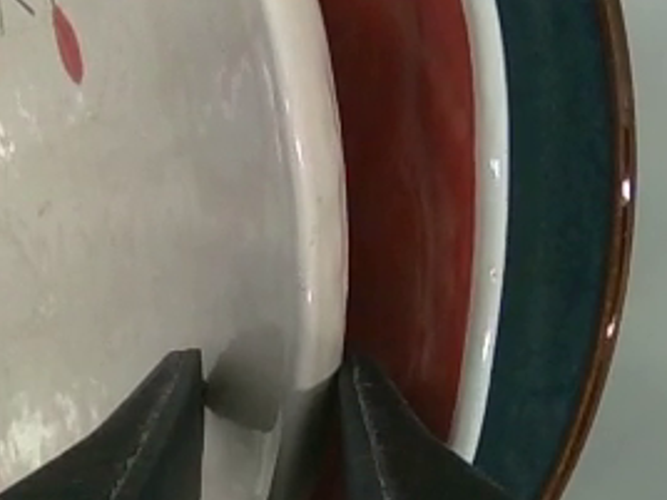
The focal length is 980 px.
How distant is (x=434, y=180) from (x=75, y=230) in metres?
0.082

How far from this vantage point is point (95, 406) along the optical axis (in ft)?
0.616

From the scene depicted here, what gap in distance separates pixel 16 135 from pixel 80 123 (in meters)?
0.026

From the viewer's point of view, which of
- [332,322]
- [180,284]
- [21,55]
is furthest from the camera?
[21,55]

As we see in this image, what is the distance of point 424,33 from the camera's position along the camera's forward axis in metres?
0.132

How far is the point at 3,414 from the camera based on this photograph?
21.9cm

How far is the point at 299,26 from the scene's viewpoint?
0.439ft

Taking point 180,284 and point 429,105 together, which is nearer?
point 429,105

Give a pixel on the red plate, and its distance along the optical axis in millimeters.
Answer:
[377, 18], 138 millimeters

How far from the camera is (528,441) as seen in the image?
0.153 m

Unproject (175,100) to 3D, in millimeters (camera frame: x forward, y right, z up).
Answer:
(159, -26, 24)

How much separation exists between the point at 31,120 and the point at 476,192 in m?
0.104

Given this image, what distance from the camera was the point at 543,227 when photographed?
0.148 m

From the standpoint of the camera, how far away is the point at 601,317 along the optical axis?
0.474ft

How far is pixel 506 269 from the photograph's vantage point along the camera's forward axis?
15.2 centimetres

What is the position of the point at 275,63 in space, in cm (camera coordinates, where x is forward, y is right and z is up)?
(13.4, -0.8, 2.6)

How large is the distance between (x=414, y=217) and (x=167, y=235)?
0.156 feet

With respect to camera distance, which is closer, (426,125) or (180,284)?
(426,125)
